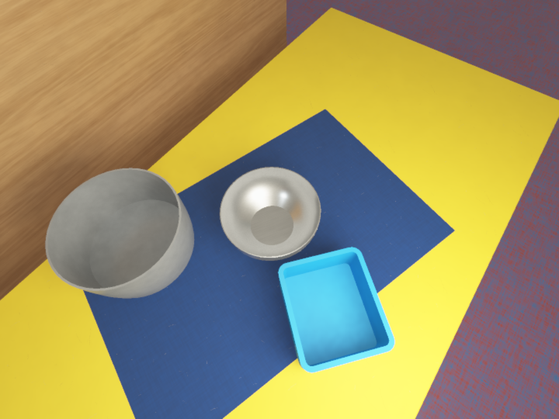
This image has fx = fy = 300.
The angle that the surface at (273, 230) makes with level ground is 0 deg.
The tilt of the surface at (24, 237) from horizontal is 90 deg.
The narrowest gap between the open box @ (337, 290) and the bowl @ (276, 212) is 0.5 inches.
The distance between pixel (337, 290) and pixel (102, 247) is 18.8 inches.
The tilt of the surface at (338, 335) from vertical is 90 deg.
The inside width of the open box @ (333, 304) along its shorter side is 5.2 inches.
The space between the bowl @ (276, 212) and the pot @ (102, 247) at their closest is 2.4 inches.
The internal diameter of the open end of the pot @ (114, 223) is 8.7 inches.
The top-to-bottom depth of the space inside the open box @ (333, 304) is 2.8 inches.
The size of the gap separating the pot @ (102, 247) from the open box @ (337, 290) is 7.0 inches.
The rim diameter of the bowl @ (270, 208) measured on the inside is 7.3 inches.
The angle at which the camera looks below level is 64 deg.
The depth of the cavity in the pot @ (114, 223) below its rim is 4.2 inches.
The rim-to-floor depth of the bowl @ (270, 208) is 2.9 inches.
